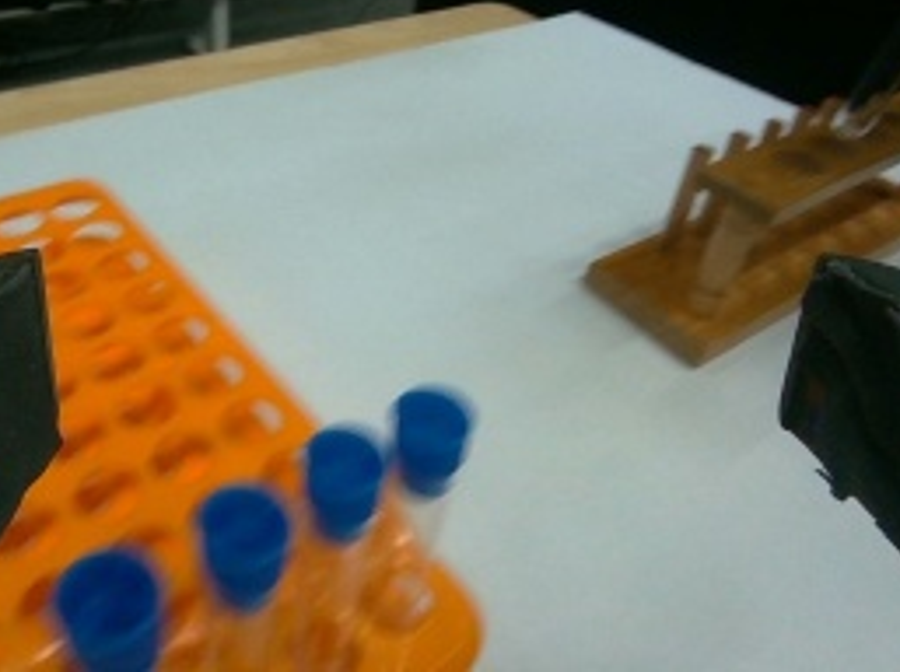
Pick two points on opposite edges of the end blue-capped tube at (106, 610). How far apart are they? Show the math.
Real span ≈ 1.4 cm
Opposite edges: (57, 610), (159, 610)
Span in pixels = 159 − 57 = 102 px
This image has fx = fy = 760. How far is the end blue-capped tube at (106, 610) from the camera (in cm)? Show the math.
Depth = focal length × real span ÷ span in pixels = 760 × 1.4 ÷ 102 = 10.4 cm
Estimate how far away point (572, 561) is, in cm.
25.5
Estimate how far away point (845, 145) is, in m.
0.337
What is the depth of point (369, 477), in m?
0.137
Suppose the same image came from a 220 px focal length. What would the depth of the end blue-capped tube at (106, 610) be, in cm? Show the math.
Depth = focal length × real span ÷ span in pixels = 220 × 1.4 ÷ 102 = 3.0 cm
